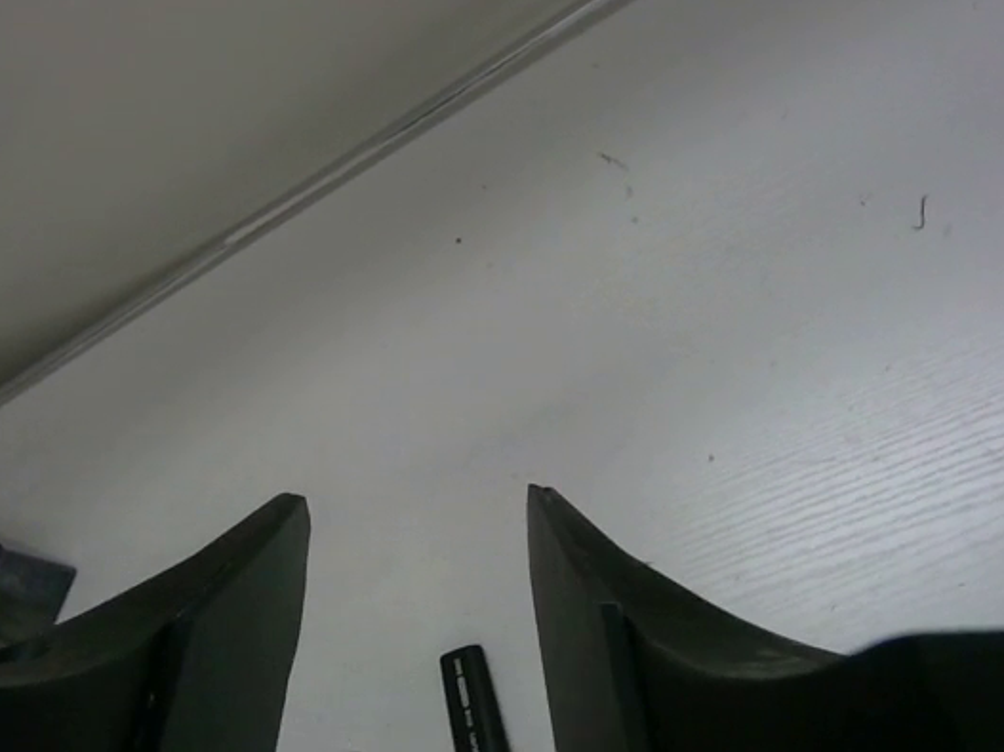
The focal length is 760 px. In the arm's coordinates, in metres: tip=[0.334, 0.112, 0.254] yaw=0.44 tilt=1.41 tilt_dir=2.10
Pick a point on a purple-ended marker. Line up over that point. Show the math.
Purple-ended marker: at (481, 741)
Spot straight below the gripper: (697, 678)
Offset right in the picture ≈ -0.097 m
Offset up in the picture ≈ -0.021 m
Picture right, in the arm's axes = (cos(yaw), sin(yaw)) = (cos(0.44), sin(0.44)) = (0.905, 0.426)
Picture up, in the arm's axes = (-sin(yaw), cos(yaw)) = (-0.426, 0.905)
Move = offset right * picture right + offset up * picture up = -0.097 * (0.905, 0.426) + (-0.021) * (-0.426, 0.905) = (-0.079, -0.060) m
Target = tip + move = (0.334, 0.112) + (-0.079, -0.060) = (0.255, 0.052) m
Distance to move = sqrt((-0.079)^2 + (-0.060)^2) = 0.099 m
Lined up before the move (within 0.02 m)? 0.099 >= 0.02, so no
